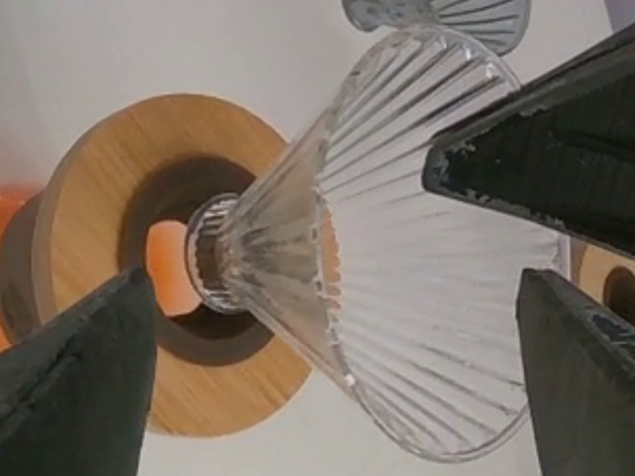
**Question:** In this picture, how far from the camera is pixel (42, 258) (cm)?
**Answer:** About 23.5 cm

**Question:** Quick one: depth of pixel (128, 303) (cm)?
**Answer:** About 13.2 cm

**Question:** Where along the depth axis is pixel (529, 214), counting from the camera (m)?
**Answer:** About 0.229 m

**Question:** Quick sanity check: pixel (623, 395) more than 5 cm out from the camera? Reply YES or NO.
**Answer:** YES

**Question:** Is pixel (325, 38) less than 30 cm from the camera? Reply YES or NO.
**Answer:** NO

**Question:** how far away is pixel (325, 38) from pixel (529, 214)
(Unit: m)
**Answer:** About 0.309 m

